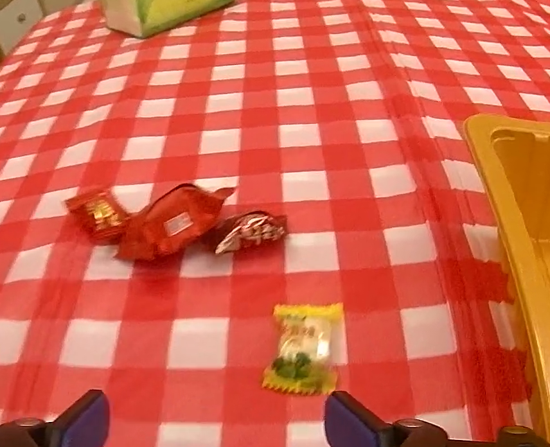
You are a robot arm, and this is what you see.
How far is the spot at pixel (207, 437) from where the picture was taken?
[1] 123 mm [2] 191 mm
2
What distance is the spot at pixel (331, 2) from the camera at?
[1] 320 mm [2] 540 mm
2
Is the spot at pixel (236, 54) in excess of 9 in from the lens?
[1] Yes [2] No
1
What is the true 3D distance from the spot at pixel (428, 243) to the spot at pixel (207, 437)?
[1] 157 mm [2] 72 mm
1
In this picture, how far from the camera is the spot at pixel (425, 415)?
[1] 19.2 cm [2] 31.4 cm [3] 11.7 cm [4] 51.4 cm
1
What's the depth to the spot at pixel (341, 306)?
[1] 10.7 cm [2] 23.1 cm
2
